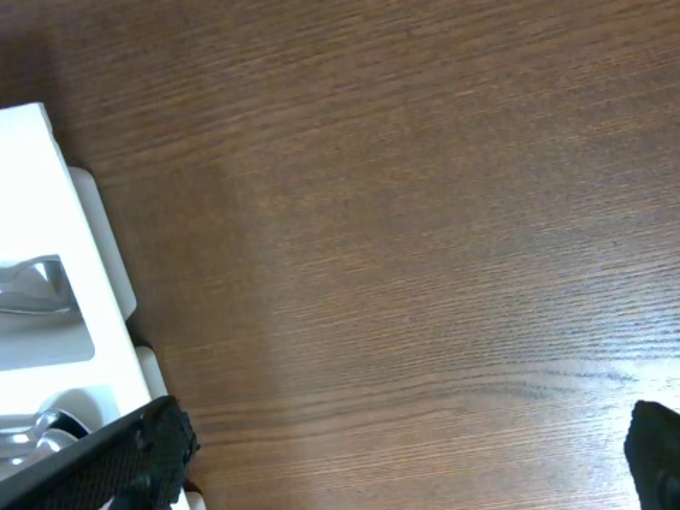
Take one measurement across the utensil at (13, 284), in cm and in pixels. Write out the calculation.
True span: about 2.7 cm
Endpoints: (11, 265), (16, 312)
Span in pixels = sqrt((16 - 11)^2 + (312 - 265)^2) = 47 px
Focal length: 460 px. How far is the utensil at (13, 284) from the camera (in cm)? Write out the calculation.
Distance from the camera = focal length * true span / span in pixels = 460 * 2.7 / 47 = 26.4 cm
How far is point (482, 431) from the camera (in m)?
0.268
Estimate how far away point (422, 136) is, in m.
0.226
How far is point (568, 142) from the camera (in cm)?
22.2
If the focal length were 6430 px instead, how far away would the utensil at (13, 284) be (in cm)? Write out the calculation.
Distance from the camera = focal length * true span / span in pixels = 6430 * 2.7 / 47 = 369.4 cm
